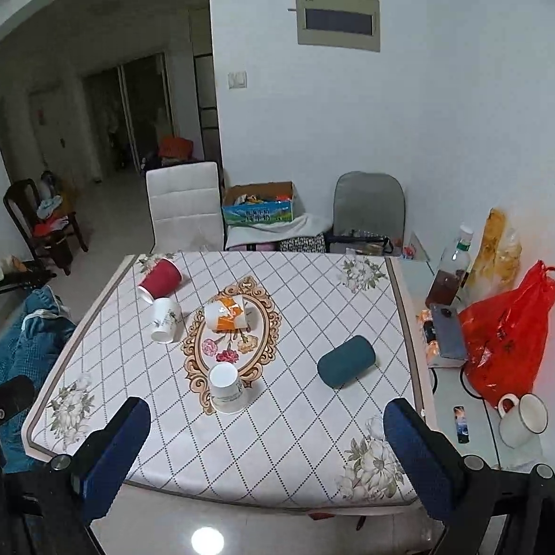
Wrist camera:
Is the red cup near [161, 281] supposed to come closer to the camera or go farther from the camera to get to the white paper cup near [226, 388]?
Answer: Closer.
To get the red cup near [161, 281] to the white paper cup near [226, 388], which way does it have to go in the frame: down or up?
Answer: Down.
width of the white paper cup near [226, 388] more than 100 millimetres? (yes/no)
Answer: No.
